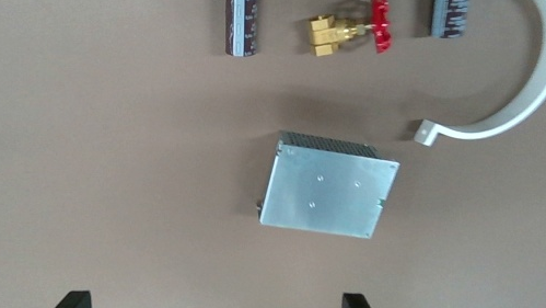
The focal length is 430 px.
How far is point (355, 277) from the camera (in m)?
0.55
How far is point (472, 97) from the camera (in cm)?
45.5
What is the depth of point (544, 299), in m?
0.59
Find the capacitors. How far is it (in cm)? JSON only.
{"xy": [242, 20], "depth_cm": 38.1}
